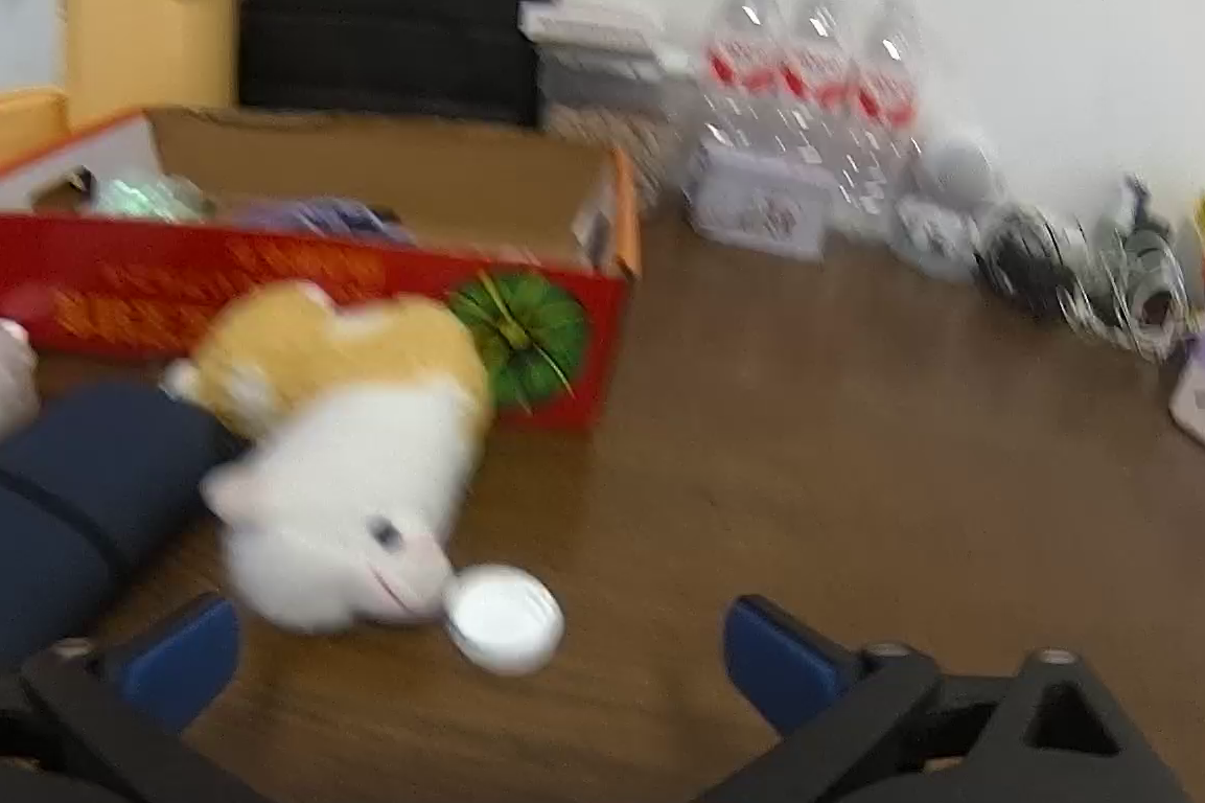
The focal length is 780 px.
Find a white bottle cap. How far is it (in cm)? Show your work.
Pixel: (503, 614)
Endpoints: (447, 620), (562, 620)
Size in pixels = 562 − 447 = 115 px
Actual size ≈ 3.2 cm
Distance = focal length × actual size ÷ size in pixels = 780 × 3.2 ÷ 115 = 21.7 cm
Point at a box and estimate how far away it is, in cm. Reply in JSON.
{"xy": [526, 231], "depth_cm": 49.7}
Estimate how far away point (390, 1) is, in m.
0.558
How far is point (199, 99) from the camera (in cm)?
52.1
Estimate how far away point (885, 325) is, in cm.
45.4
